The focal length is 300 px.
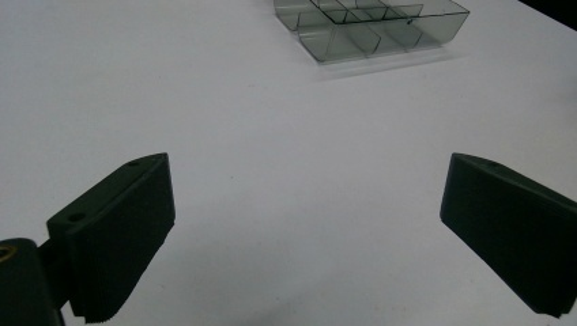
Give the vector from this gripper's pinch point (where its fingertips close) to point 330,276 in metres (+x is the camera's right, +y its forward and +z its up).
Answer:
(0.012, 0.048, -0.059)

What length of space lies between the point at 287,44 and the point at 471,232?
263 millimetres

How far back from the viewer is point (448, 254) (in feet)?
0.59

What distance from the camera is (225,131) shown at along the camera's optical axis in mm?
213

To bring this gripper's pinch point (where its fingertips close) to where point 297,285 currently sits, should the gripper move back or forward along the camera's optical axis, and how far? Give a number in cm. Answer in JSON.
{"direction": "forward", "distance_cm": 4.2}

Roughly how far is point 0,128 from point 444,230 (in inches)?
11.41

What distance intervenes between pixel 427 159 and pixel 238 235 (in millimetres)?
156

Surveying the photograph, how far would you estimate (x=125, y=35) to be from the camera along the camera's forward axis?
0.878ft

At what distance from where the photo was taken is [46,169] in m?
0.17

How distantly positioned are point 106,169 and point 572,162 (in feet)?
1.20

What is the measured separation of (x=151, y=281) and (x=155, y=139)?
9.5 cm

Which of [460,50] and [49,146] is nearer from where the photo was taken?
[49,146]

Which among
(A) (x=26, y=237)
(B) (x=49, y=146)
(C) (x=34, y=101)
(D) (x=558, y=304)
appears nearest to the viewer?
(D) (x=558, y=304)

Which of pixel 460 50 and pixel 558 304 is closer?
pixel 558 304

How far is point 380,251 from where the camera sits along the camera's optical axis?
17.3 centimetres

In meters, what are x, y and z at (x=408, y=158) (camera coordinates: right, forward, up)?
(0.092, 0.226, 0.004)

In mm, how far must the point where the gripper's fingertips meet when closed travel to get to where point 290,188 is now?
82

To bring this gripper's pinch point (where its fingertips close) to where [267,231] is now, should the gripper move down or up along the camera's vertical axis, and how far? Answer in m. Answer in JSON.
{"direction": "down", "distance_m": 0.037}

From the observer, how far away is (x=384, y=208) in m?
0.19

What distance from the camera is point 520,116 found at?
289 mm

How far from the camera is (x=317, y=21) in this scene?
0.902 ft

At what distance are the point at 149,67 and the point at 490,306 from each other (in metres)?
0.29

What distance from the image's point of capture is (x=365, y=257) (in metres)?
0.17

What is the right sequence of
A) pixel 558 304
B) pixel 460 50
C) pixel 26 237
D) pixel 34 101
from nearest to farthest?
pixel 558 304
pixel 26 237
pixel 34 101
pixel 460 50

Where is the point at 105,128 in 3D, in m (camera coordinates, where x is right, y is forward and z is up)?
(-0.124, 0.198, 0.024)

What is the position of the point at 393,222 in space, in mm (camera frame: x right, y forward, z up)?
(67, 187, -37)
